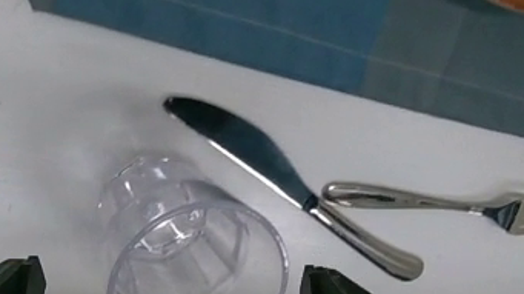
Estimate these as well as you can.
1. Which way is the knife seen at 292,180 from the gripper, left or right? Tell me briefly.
That's right.
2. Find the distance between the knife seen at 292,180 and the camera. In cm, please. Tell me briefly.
That's 36.0 cm.
